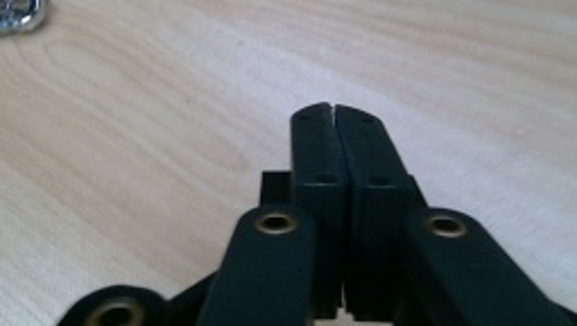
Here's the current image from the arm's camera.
Which one is deeper in the image, pixel 293,213 or pixel 164,130?
pixel 164,130
Tell me the distance between the camera and pixel 220,218. A rough figure will do.
6 in
At what distance from the camera does pixel 281,136 appear? A rough figure will do.
7 in
i need the depth for pixel 406,30
A rough figure will do.
7 in
Find the distance between pixel 474,213 and the camera. A rough figure will do.
6 in
Tell me how far into the scene pixel 134,159 sits, measured from the camera. A rough figure will do.
7 in
